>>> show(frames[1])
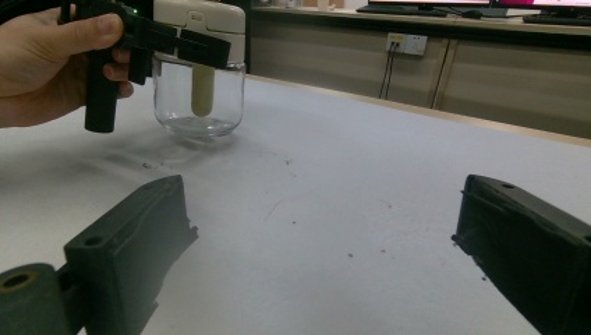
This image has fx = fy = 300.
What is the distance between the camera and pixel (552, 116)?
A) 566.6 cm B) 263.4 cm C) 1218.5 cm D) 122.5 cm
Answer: D)
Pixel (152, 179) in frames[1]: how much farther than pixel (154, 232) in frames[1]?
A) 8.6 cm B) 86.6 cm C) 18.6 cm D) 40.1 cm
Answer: C)
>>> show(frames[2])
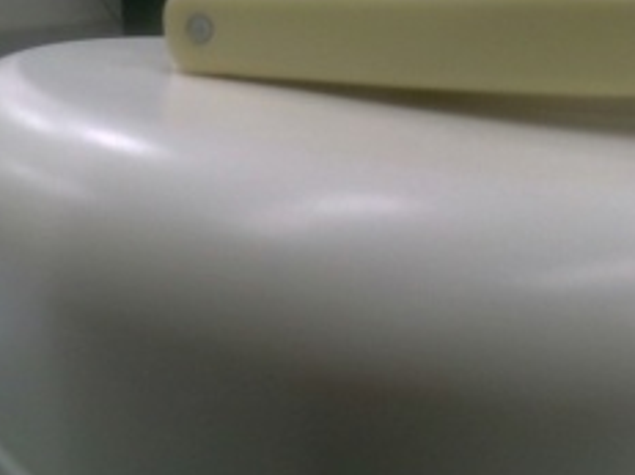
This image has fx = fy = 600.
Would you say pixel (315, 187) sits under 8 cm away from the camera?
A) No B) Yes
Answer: B)
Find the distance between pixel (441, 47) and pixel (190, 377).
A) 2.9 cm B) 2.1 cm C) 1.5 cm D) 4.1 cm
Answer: D)
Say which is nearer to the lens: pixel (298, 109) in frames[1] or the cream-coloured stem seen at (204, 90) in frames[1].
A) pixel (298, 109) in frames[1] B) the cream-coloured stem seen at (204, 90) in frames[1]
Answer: B)
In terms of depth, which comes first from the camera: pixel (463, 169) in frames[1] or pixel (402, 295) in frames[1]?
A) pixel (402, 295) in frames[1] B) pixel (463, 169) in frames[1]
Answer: A)
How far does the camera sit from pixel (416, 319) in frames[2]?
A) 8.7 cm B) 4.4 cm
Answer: B)
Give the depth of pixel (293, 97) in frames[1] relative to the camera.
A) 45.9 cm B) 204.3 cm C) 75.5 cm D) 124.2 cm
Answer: A)
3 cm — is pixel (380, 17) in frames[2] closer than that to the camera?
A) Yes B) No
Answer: B)
